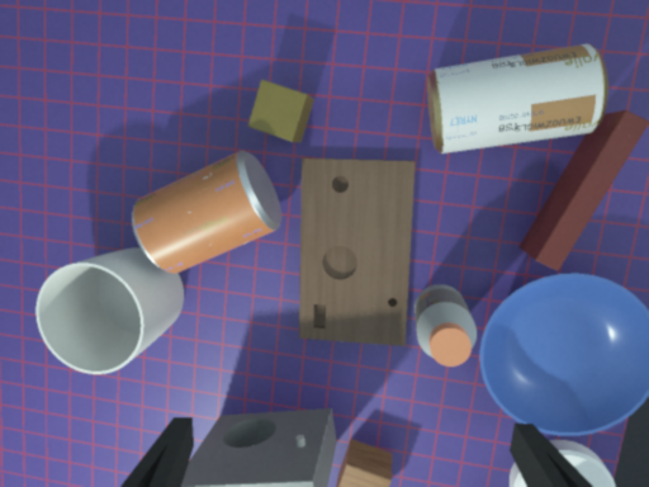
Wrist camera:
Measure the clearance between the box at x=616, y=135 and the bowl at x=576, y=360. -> 0.8 centimeters.
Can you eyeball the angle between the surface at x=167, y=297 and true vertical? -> 3 degrees.
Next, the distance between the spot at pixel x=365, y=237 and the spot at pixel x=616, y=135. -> 21.1 centimeters.
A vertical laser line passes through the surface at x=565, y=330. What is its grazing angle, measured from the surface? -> 90 degrees.
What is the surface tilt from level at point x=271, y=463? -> 90 degrees.
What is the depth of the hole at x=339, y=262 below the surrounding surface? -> 0.5 centimeters.
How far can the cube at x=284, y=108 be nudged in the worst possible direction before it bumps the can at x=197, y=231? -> 2.1 centimeters.
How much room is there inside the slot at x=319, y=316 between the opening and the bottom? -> 0.7 centimeters.
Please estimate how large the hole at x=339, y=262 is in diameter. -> 3.2 centimeters.
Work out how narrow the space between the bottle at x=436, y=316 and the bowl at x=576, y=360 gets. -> 1.1 centimeters.
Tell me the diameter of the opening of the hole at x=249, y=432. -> 5.1 centimeters.
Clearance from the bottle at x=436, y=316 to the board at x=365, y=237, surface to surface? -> 0.7 centimeters.
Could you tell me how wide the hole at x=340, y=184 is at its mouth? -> 1.5 centimeters.
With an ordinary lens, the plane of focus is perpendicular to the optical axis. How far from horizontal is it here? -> 13 degrees.
